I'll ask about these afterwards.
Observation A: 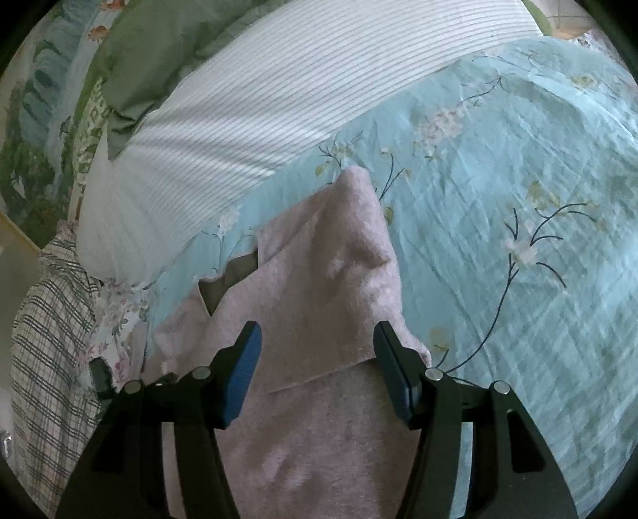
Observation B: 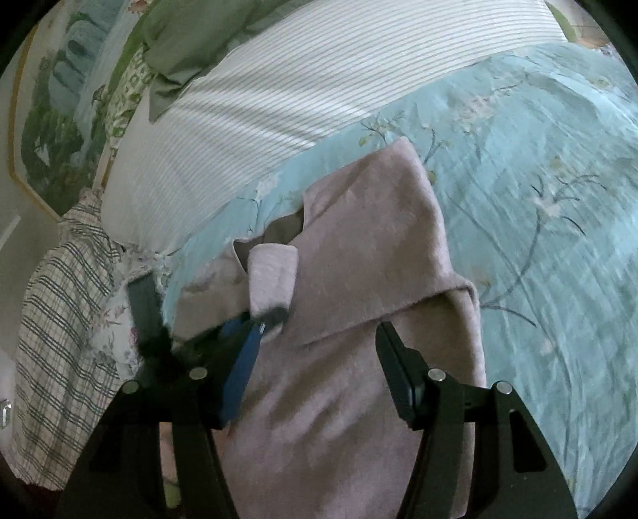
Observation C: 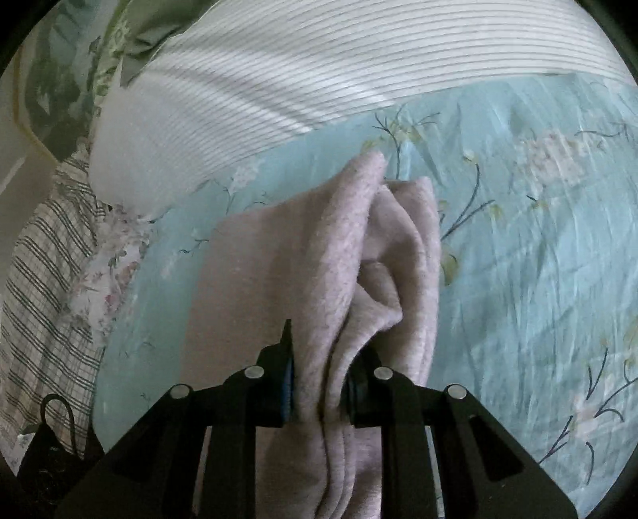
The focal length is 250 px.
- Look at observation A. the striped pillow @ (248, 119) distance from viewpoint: 36.1 cm
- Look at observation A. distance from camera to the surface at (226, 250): 41.9 cm
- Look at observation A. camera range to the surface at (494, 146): 16.9 cm
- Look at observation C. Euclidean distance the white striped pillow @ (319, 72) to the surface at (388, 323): 30.8 cm
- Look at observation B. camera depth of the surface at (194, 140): 41.6 cm
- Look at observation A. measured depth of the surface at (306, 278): 24.3 cm
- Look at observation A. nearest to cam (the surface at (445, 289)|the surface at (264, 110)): The surface at (445, 289)
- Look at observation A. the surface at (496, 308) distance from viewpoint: 12.5 cm
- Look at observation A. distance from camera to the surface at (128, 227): 46.5 cm
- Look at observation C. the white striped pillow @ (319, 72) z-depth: 24.5 cm
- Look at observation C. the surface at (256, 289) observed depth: 16.1 cm
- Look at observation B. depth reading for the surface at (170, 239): 65.0 cm
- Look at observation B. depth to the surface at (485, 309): 13.7 cm
